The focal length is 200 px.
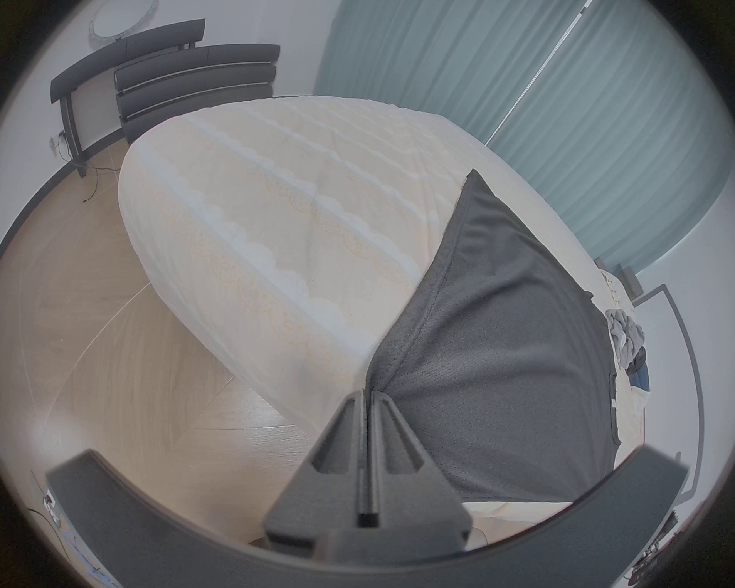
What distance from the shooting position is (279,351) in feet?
0.35

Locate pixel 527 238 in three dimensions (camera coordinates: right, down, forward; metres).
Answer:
(0.290, -0.101, 0.297)

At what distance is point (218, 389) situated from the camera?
37.6 cm

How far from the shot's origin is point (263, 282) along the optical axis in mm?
113

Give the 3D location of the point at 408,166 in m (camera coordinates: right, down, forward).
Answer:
(0.060, -0.185, 0.257)

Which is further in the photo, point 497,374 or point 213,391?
point 213,391

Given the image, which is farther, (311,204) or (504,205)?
(504,205)

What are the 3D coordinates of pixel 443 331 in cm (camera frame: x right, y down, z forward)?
(5.1, 2.5, 12.7)

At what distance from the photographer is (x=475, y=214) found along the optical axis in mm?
234

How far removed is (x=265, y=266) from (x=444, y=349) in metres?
0.12

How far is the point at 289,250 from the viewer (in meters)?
0.13

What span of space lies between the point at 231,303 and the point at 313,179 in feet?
0.43

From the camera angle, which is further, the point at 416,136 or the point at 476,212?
the point at 416,136

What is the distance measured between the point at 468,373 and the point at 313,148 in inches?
10.63

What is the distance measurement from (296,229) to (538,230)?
558 mm

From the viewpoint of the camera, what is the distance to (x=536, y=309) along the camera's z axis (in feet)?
0.62

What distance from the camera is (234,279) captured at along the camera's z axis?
110 millimetres

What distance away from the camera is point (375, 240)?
0.516 ft

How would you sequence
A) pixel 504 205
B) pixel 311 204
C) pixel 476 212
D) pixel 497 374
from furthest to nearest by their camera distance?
pixel 504 205
pixel 476 212
pixel 311 204
pixel 497 374

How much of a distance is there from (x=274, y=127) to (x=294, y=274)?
229mm

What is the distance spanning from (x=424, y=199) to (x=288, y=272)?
7.13 inches

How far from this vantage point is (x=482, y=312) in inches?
5.85

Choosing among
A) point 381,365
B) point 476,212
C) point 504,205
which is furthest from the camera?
point 504,205
